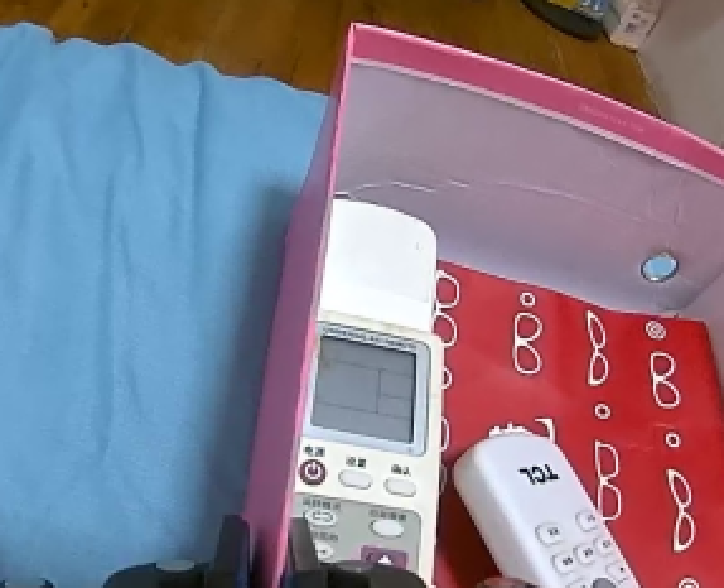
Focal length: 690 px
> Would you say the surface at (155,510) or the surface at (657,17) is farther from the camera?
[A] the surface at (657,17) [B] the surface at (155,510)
A
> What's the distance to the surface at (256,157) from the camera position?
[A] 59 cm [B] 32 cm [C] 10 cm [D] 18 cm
B
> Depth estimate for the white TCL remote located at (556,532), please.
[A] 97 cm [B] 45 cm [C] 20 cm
C
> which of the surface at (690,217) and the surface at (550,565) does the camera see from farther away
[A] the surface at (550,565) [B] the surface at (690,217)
B
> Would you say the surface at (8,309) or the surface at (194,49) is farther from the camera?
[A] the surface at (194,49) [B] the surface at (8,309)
A
